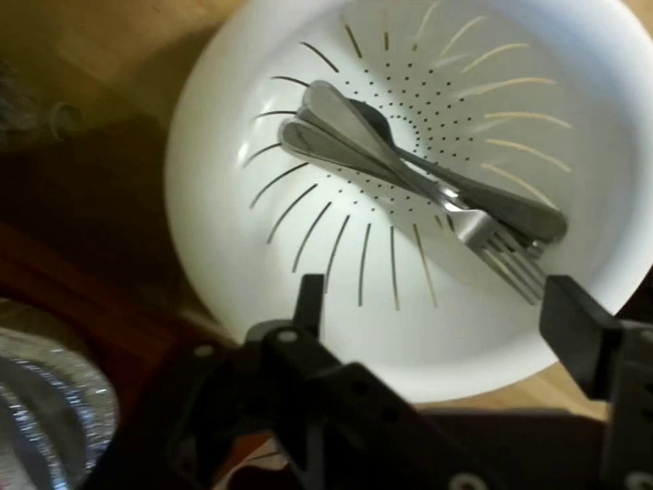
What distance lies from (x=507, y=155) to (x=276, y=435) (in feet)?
1.017

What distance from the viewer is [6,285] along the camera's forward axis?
0.990 ft

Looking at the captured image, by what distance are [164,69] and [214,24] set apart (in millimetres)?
52

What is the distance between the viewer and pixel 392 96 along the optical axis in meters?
0.369

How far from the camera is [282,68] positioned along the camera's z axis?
28.4 centimetres

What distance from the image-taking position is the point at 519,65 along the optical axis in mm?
304

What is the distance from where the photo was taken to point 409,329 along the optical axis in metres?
0.355

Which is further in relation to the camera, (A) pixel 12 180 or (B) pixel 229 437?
(A) pixel 12 180

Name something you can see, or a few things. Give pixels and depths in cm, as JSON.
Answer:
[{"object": "spoon", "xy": [379, 126], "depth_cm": 36.5}, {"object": "fork", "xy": [475, 228], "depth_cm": 34.7}]

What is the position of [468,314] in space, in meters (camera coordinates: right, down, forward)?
(0.100, 0.049, 0.349)

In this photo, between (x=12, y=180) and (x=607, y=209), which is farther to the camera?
(x=12, y=180)

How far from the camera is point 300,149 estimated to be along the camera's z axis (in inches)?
14.29

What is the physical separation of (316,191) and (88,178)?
19.6 cm

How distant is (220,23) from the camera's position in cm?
36.4

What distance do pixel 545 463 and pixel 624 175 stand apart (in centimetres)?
22.5

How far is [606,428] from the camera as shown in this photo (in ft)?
0.265

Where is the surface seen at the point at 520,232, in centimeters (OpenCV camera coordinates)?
(13.4, -0.9, 34.3)

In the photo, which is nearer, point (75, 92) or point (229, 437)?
point (229, 437)
